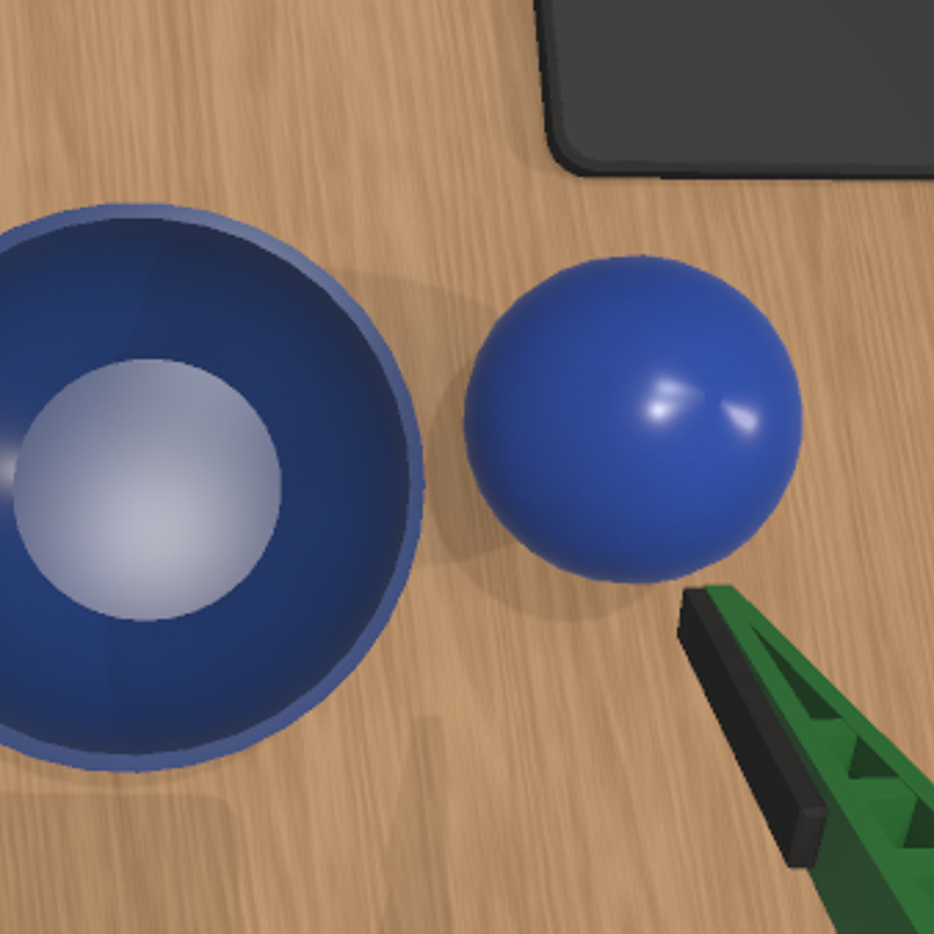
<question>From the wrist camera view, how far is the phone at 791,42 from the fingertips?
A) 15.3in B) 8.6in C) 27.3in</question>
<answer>B</answer>
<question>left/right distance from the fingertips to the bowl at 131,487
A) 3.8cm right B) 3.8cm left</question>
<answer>B</answer>
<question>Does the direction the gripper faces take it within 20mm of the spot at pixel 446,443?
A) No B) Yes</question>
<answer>A</answer>
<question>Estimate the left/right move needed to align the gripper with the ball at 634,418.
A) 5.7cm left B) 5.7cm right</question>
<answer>B</answer>
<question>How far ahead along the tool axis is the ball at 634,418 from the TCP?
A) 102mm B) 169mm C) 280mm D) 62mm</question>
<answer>D</answer>
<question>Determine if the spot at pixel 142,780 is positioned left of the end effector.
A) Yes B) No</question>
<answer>A</answer>
